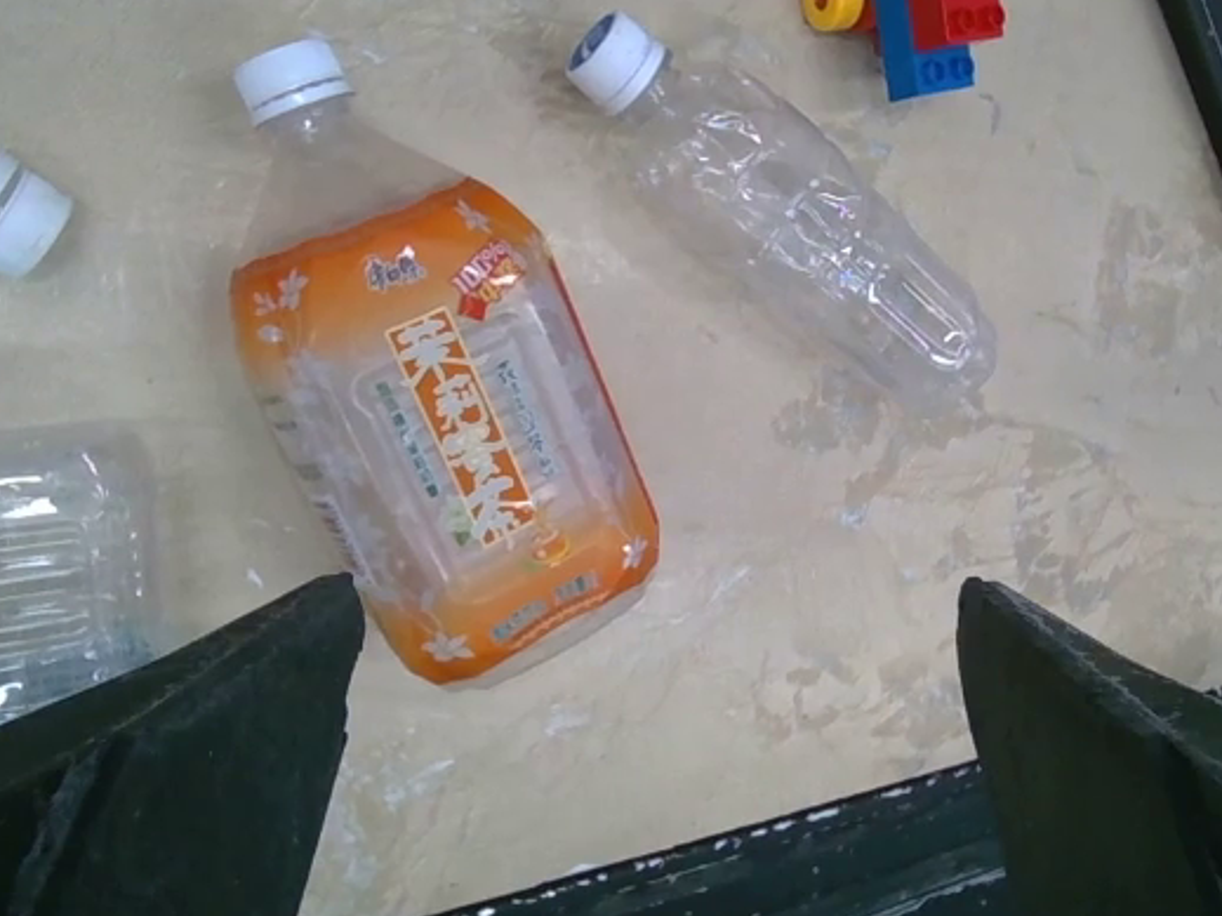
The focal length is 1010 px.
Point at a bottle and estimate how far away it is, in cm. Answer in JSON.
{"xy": [415, 361], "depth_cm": 29.1}
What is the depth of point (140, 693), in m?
0.10
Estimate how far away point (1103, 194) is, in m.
0.54
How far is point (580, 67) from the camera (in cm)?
34.9
